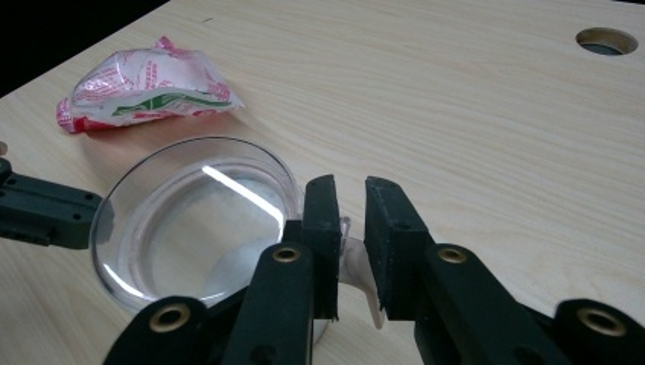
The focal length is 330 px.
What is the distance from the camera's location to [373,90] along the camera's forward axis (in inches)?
12.40

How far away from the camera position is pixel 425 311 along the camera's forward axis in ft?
0.236

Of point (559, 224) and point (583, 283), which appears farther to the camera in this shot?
point (559, 224)

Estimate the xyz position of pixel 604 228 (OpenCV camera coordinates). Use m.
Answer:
(0.178, 0.029, 0.206)

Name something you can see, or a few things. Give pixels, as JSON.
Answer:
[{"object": "see-through lid", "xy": [198, 221]}]

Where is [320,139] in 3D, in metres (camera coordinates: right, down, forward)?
(-0.002, -0.037, 0.284)

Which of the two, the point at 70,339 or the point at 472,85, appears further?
the point at 472,85

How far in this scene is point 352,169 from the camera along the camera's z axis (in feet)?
0.851

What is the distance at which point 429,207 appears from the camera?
230 millimetres

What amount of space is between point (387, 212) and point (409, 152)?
0.629 feet

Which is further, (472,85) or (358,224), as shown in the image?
(472,85)

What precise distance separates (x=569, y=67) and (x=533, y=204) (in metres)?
0.166

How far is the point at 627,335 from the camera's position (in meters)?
0.053

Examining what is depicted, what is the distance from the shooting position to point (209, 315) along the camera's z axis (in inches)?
2.39

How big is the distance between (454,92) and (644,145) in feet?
0.463

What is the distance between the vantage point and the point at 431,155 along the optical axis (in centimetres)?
25.8

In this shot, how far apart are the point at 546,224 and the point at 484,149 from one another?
0.071 metres

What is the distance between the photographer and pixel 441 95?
0.982 feet
